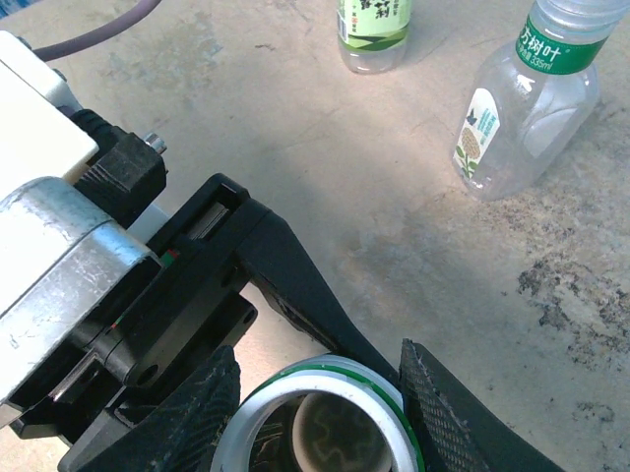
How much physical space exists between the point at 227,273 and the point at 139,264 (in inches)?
2.54

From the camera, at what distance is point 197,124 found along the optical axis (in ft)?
1.182

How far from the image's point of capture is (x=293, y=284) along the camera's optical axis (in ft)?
0.417

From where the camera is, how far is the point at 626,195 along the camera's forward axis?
293mm

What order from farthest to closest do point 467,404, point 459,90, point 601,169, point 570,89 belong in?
point 459,90 > point 601,169 > point 570,89 > point 467,404

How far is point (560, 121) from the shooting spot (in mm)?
228

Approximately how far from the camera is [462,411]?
0.062 metres

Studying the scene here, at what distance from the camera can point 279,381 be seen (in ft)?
0.241

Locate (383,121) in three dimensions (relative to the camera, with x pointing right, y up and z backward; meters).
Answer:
(0.061, 0.100, -0.343)

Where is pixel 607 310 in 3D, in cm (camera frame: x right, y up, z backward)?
(19.9, -5.2, -25.9)

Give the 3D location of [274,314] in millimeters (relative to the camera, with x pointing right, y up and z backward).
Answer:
(-29, -58, -278)

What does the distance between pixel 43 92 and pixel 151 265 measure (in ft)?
0.131

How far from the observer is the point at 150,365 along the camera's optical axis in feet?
0.391

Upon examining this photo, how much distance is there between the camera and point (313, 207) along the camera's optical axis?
31.2 centimetres

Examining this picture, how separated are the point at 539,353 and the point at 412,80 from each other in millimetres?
254

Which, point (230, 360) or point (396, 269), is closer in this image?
point (230, 360)

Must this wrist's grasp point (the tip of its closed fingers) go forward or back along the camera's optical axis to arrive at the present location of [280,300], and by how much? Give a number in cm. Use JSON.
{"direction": "forward", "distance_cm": 4.2}

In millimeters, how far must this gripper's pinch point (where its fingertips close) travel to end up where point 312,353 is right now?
176

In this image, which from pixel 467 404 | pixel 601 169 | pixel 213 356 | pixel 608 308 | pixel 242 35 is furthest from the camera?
pixel 242 35

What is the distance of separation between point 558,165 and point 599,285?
10.1 cm

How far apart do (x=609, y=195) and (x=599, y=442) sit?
0.178 meters

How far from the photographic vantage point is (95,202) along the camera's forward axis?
74 mm

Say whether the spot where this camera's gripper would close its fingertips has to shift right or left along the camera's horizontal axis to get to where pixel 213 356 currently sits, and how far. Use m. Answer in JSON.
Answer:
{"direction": "left", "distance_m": 0.024}

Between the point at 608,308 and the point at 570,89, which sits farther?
the point at 608,308

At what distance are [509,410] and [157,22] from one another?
0.497m

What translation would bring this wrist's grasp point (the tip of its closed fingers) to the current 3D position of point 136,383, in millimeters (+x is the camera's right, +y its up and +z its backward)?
(-57, -14, -23)
